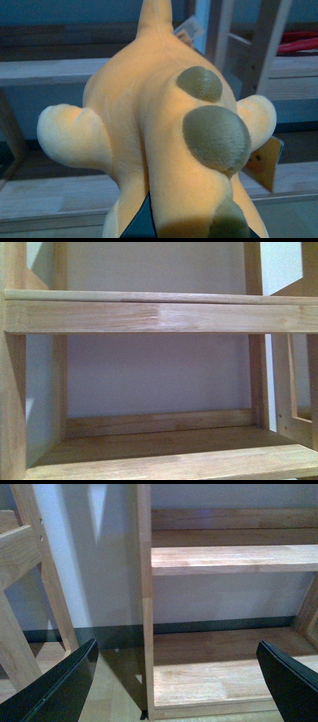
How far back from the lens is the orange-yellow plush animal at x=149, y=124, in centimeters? 8 cm.
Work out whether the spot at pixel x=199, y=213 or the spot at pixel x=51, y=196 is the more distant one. The spot at pixel x=51, y=196.
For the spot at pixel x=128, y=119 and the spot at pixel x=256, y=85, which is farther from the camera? The spot at pixel x=256, y=85.
